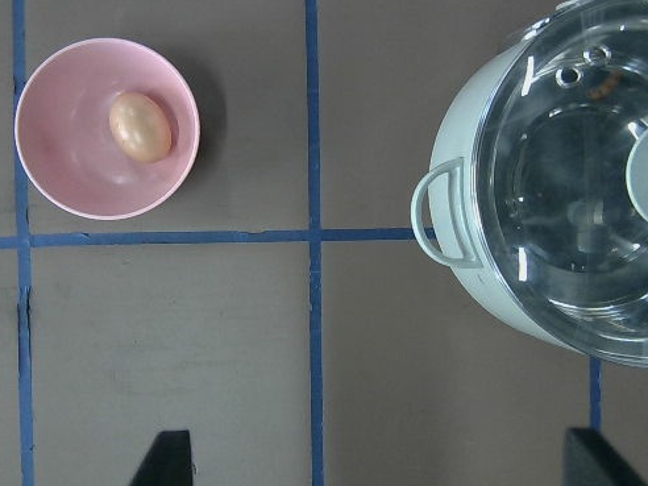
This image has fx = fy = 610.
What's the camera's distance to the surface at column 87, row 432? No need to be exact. Around 0.51 m
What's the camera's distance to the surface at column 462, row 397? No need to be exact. Around 0.52 m
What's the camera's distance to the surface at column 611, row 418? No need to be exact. Around 0.52 m
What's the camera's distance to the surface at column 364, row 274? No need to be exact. Around 0.51 m
